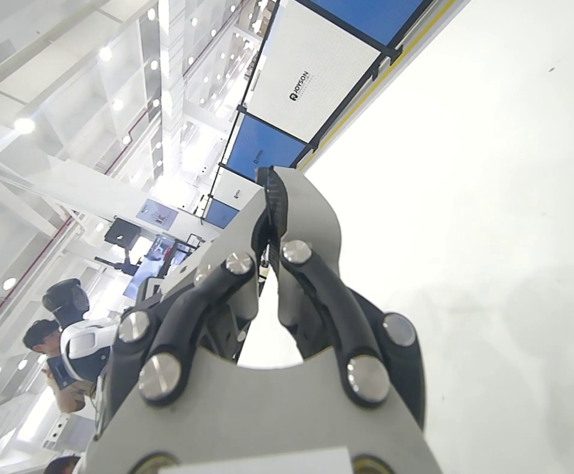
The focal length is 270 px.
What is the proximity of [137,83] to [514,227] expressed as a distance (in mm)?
5462

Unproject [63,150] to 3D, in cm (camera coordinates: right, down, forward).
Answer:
(-329.1, -129.1, 378.7)

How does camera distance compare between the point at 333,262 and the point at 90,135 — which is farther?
the point at 90,135

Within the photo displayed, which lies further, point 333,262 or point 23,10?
point 23,10

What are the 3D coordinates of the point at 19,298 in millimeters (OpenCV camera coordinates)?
(-4154, 890, 4446)

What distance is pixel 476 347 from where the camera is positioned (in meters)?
0.178

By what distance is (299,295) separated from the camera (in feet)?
0.296

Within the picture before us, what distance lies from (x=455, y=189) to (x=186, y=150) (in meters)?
6.099

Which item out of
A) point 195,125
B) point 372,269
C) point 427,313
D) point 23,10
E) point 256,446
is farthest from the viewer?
point 195,125

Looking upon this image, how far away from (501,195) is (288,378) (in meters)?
0.204

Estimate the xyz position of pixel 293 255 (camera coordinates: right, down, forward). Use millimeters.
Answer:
(2, 5, 90)

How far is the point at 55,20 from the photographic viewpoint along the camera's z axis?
272.1 centimetres

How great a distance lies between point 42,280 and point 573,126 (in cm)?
627.7

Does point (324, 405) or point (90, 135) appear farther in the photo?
point (90, 135)

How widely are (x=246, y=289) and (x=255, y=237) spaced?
0.072ft

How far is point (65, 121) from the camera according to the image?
11.539 ft

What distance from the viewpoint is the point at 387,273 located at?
0.278m

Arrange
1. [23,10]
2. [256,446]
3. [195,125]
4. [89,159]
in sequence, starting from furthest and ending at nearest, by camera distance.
[195,125] > [89,159] > [23,10] > [256,446]

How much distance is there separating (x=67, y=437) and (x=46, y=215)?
3.504 m

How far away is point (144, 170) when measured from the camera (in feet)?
17.647

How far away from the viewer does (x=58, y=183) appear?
137.38 inches

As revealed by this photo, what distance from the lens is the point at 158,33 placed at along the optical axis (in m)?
3.843

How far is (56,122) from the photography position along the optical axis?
338.8 cm
